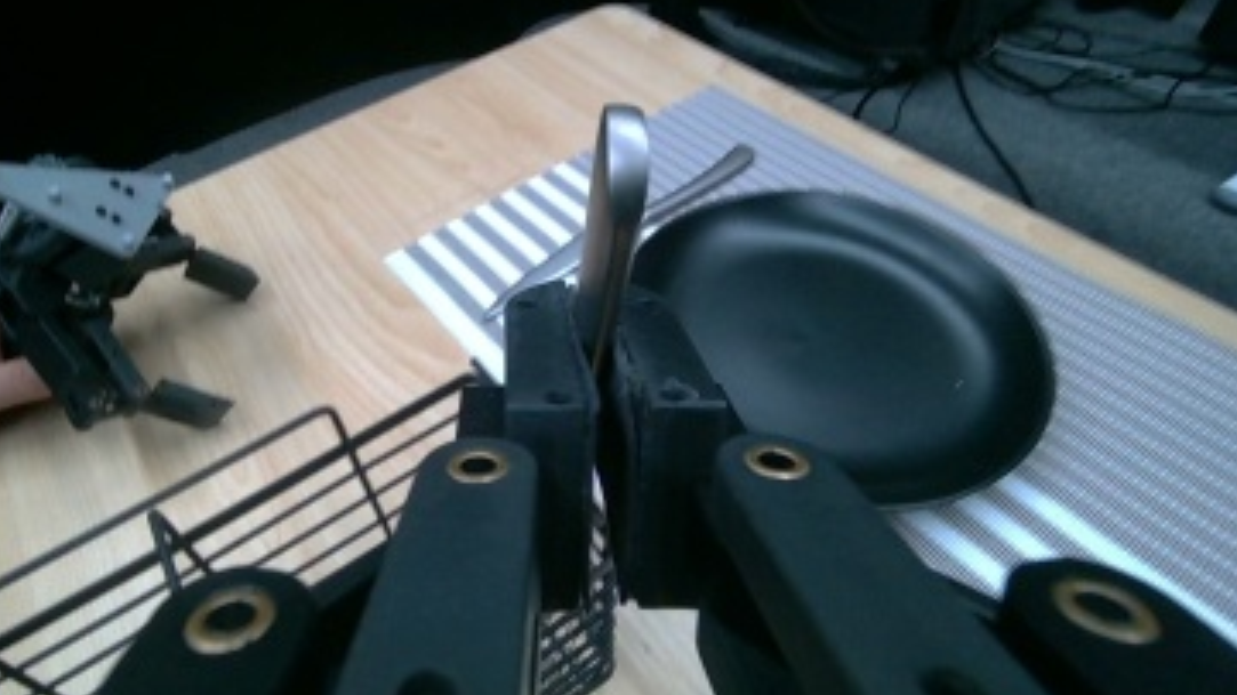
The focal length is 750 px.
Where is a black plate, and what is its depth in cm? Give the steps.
Location: (841, 326)
Edge pixels: (675, 219), (1036, 443)
Apparent size = sqrt((1036 - 675)**2 + (443 - 219)**2) = 425 px
Actual size ~ 20.8 cm
Distance from the camera = focal length * actual size / apparent size = 750 * 20.8 / 425 = 36.7 cm
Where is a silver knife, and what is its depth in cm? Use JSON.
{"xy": [721, 172], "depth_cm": 49.9}
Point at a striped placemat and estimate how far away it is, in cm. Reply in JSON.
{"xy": [481, 248], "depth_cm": 47.8}
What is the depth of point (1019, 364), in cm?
36.0
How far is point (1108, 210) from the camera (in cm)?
132.5
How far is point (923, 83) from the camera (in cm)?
164.1
